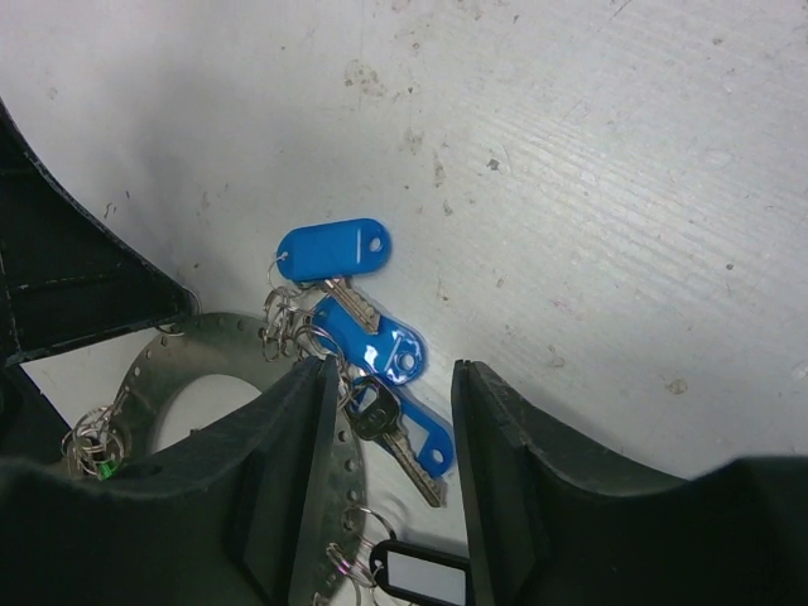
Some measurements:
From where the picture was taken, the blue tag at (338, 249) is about 0.212 metres away.
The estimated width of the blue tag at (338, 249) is 0.021 metres.
